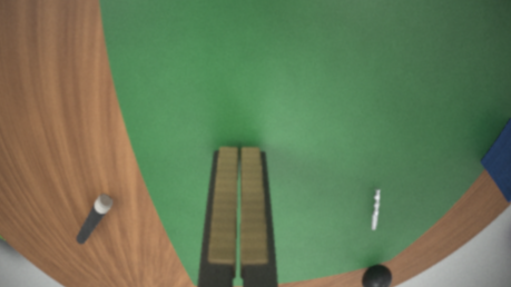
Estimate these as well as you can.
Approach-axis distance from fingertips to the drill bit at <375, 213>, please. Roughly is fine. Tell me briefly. Close to 7 millimetres.
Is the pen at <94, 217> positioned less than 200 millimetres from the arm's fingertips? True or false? true
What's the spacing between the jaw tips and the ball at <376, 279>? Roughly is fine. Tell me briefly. 269 millimetres in a straight line.
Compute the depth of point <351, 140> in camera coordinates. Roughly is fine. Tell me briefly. Somewhere near 85 millimetres.
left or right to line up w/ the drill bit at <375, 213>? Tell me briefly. I'm going with right.
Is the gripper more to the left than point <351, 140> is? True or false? true
